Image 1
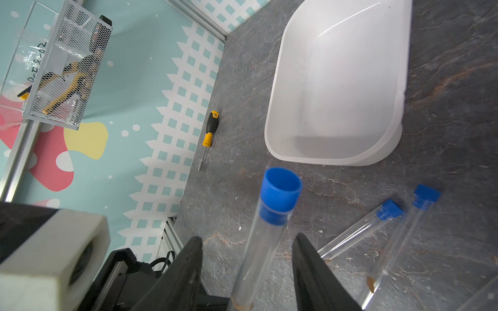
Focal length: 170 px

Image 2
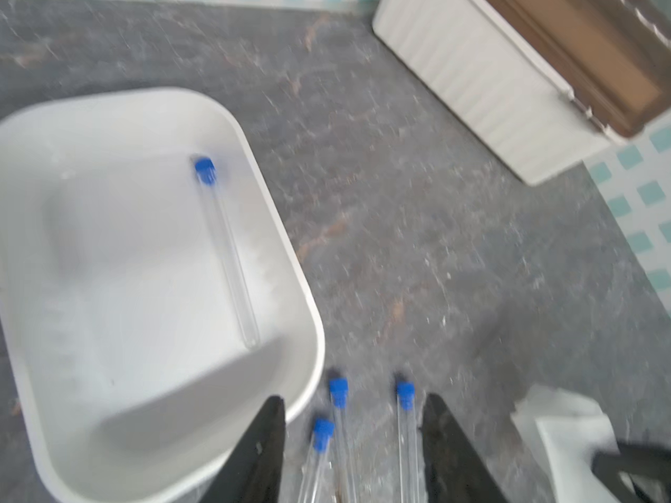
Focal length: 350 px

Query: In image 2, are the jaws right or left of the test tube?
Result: right
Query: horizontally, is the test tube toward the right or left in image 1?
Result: right
